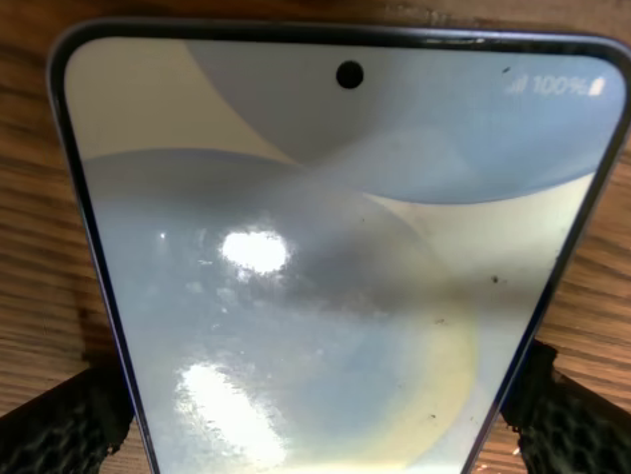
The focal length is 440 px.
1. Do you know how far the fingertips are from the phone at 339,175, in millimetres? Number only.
55
